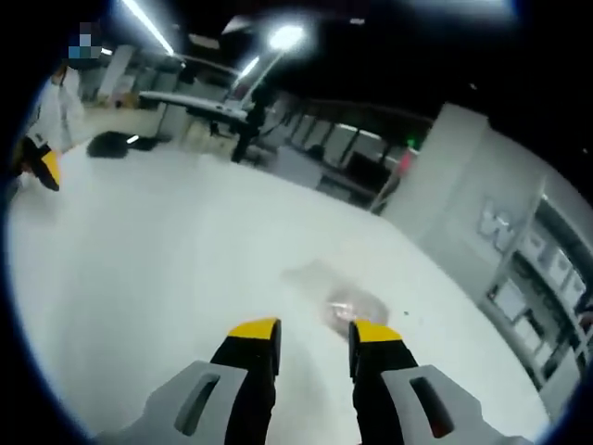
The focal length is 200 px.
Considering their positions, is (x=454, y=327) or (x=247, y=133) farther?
(x=247, y=133)

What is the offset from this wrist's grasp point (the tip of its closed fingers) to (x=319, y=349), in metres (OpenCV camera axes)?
(-0.004, 0.043, 0.016)

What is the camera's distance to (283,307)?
168mm

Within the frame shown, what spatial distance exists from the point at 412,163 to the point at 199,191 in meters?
2.68

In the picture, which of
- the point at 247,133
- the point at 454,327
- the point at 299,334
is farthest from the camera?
the point at 247,133

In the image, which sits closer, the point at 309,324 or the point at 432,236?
the point at 309,324

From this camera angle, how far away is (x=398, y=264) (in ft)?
1.49

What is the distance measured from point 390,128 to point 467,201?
1938mm

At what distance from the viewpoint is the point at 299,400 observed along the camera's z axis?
0.10m

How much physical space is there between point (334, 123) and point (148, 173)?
439.2cm

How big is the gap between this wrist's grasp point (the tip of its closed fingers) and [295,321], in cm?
4.7

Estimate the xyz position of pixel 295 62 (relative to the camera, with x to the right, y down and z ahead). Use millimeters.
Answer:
(-327, -3636, 3060)

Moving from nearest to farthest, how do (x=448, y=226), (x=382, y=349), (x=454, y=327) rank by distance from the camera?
1. (x=382, y=349)
2. (x=454, y=327)
3. (x=448, y=226)

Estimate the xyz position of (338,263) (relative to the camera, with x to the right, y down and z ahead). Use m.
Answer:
(0.043, 0.049, 0.295)

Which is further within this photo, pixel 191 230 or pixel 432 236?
pixel 432 236

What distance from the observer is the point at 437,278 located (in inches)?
22.05

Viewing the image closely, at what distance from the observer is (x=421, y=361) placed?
0.18 metres

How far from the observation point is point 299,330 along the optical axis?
15.3 centimetres

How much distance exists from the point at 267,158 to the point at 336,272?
270.3 centimetres

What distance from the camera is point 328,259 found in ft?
0.96

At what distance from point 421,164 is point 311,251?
8.432 ft

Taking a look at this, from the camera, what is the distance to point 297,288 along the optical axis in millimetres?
200

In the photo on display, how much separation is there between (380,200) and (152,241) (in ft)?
8.88

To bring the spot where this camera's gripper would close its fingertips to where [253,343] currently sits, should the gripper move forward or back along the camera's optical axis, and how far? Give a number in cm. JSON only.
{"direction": "back", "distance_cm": 5.5}

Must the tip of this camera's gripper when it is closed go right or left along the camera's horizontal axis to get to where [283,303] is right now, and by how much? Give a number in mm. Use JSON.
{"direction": "left", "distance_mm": 36}

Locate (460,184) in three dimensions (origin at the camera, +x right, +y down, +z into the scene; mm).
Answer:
(1897, -599, 1893)

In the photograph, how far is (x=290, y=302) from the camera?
177 mm
